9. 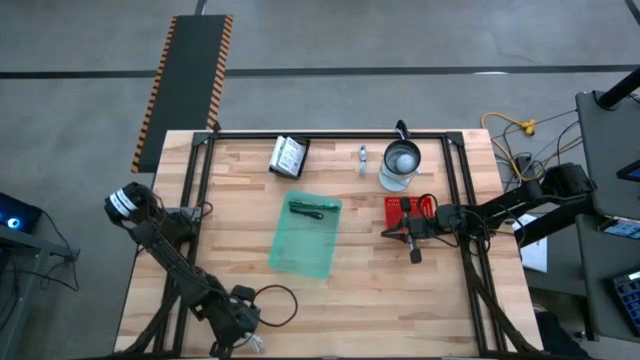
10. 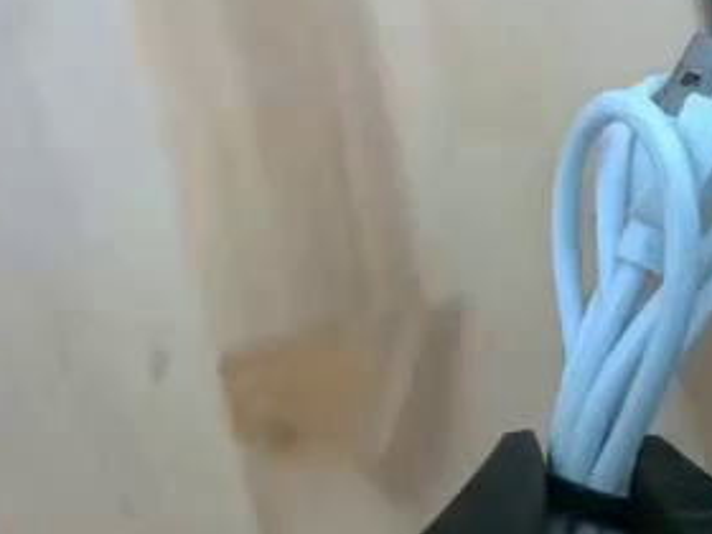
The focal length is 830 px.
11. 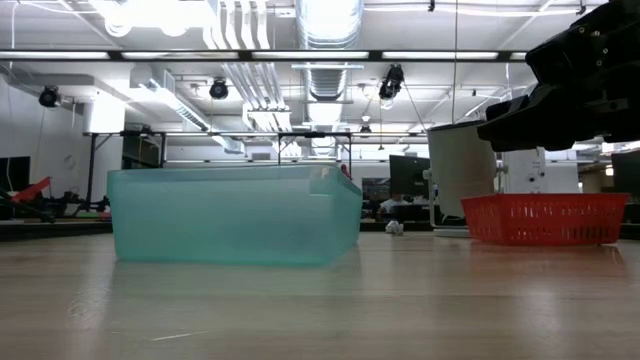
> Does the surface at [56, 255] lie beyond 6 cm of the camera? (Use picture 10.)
yes
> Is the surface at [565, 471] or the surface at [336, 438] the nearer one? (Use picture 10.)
the surface at [565, 471]
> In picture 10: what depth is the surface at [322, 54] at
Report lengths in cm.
13.4 cm
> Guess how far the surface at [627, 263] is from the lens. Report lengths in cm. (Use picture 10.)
9.5 cm
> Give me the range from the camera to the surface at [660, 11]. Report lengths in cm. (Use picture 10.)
14.5 cm
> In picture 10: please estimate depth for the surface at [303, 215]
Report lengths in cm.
13.2 cm
